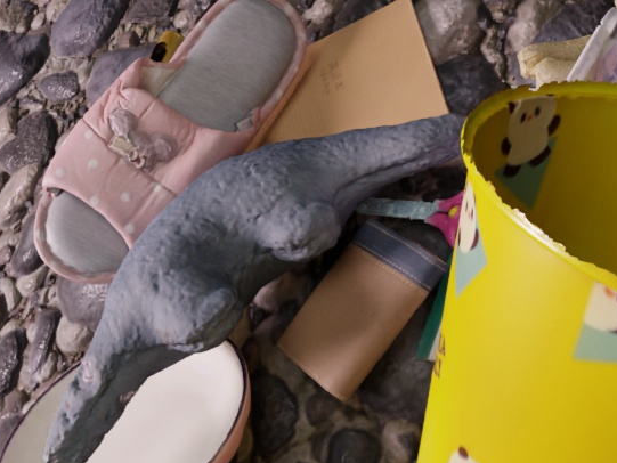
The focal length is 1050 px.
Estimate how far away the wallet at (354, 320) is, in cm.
70.9
